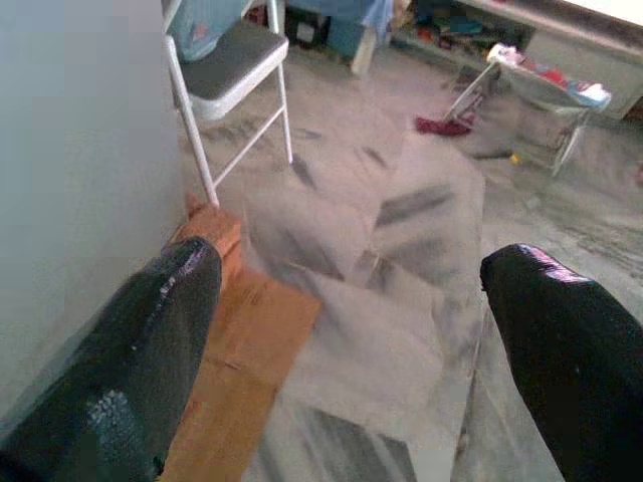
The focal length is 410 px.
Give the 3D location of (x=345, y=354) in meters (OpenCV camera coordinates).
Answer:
(0.055, 0.265, 0.921)

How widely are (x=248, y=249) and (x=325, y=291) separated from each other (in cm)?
22.7

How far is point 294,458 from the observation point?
77.7cm

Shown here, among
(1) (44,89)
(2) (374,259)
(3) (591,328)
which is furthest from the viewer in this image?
(2) (374,259)

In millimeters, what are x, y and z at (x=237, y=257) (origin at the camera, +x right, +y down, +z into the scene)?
(-191, 46, 938)

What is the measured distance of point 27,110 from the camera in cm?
36.3

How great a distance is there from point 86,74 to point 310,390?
2.277ft

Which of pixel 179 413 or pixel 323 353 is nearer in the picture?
pixel 179 413

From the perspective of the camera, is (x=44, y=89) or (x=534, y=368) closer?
(x=534, y=368)

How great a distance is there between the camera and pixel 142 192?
0.592 metres

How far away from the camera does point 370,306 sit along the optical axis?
1.016 meters

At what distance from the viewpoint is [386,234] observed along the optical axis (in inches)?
46.80

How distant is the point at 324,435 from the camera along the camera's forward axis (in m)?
0.811

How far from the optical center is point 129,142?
0.520m

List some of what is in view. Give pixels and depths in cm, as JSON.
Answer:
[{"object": "white folding chair", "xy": [225, 70], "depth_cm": 83.7}]

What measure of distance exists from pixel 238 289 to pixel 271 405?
27.7 cm

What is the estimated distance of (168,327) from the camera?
2.79 inches

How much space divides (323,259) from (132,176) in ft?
1.996
